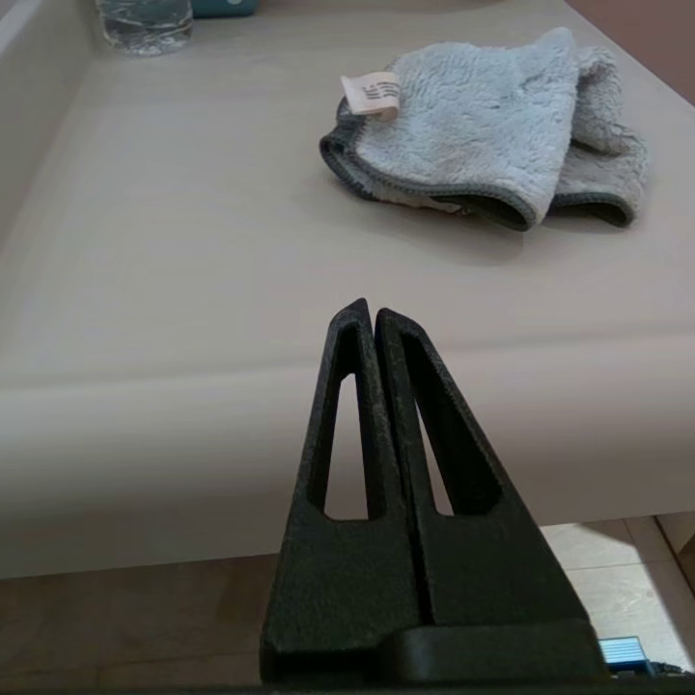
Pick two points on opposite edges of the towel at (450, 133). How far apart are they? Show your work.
Real size ~ 14.3 cm
Endpoints: (323, 139), (622, 125)
Apparent size = sqrt((622 - 323)**2 + (139 - 125)**2) = 299 px
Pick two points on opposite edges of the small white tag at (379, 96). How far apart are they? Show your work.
Real size ~ 2.3 cm
Endpoints: (346, 96), (399, 96)
Apparent size = 399 - 346 = 53 px
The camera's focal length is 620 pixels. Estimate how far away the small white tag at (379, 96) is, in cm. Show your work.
Depth = focal length * real size / apparent size = 620 * 2.3 / 53 = 26.9 cm
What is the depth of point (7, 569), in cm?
21.8
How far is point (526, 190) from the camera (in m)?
0.249
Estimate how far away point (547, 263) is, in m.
0.260
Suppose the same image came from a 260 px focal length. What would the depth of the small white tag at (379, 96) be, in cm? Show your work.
Depth = focal length * real size / apparent size = 260 * 2.3 / 53 = 11.3 cm
